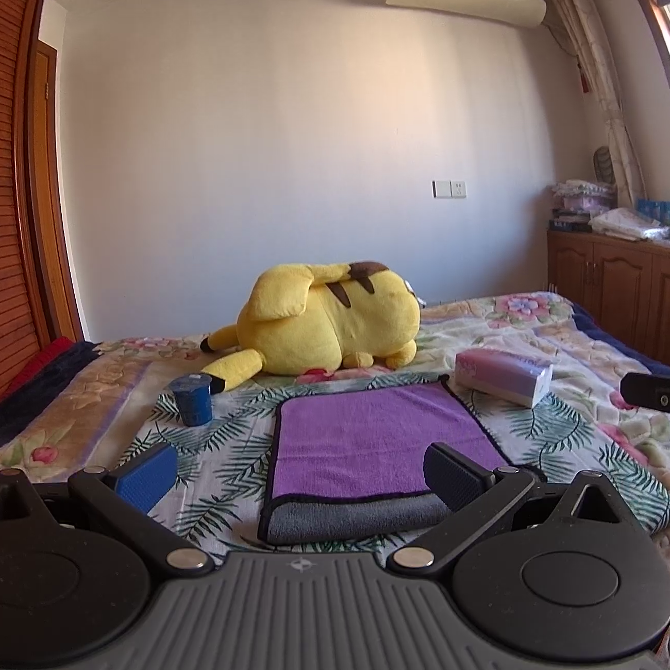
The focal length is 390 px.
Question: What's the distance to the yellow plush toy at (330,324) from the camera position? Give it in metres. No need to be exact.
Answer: 0.76 metres.

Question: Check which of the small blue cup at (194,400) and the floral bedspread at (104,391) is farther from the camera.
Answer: The floral bedspread.

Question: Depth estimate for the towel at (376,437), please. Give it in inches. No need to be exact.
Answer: 19 inches.

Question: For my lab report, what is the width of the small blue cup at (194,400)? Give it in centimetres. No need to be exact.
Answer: 5 centimetres.

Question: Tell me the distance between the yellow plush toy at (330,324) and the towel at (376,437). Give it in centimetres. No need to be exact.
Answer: 32 centimetres.

